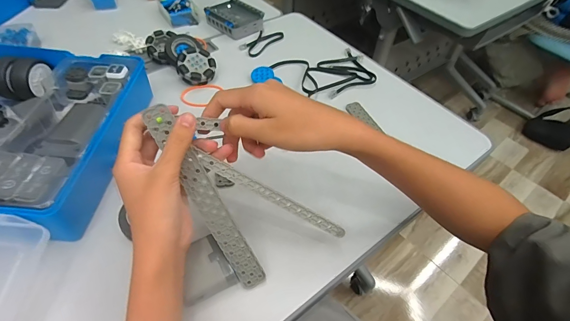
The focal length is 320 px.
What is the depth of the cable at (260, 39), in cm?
63.2
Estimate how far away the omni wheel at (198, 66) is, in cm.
53.9
